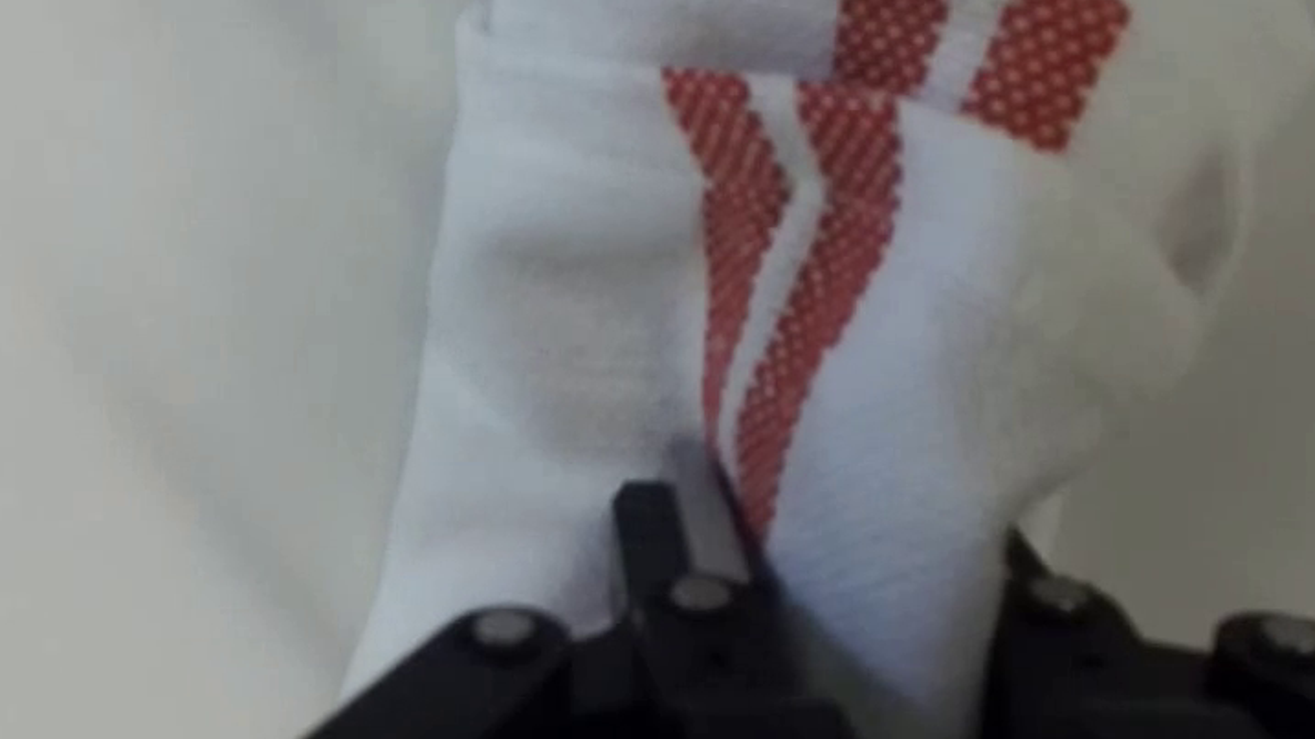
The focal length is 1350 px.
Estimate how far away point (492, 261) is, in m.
0.162
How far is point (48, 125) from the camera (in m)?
0.186
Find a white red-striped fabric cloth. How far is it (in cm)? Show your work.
Position in the image: (888, 65)
Opposite edges: (453, 145), (1158, 390)
Size in pixels = sqrt((1158 - 453)^2 + (390 - 145)^2) = 746 px
True size: about 8.4 cm
Depth = focal length * true size / size in pixels = 1350 * 8.4 / 746 = 15.2 cm
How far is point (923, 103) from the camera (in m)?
0.138
